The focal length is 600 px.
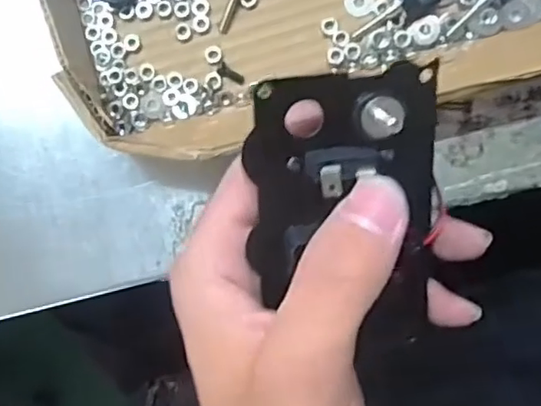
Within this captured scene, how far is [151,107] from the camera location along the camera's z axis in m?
0.254

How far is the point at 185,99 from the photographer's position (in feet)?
0.827

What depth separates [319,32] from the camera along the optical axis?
253mm

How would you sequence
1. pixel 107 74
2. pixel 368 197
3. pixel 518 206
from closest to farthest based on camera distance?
pixel 368 197 → pixel 107 74 → pixel 518 206

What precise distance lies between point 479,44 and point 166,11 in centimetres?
12.7

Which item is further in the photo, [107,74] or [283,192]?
[107,74]

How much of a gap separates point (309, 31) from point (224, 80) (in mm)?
41

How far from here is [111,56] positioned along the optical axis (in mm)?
249

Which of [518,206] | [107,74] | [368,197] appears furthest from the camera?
[518,206]

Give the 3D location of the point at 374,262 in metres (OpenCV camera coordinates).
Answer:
(0.026, 0.015, 0.167)

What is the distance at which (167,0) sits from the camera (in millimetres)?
248

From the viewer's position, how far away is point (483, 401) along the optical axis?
312 mm

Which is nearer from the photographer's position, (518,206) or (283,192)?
(283,192)

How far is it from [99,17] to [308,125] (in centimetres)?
12.3

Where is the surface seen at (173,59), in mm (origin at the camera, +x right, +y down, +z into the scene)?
(-42, -62, 252)

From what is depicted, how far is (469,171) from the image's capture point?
10.49 inches

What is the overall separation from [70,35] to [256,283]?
132 millimetres

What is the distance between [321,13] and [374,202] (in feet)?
0.368

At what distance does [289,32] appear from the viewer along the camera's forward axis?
0.831ft

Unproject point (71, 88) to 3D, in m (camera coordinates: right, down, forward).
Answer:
(-0.077, -0.044, 0.219)

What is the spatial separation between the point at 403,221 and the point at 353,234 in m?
0.016

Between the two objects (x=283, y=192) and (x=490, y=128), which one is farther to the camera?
(x=490, y=128)

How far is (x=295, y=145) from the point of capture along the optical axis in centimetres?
18.2
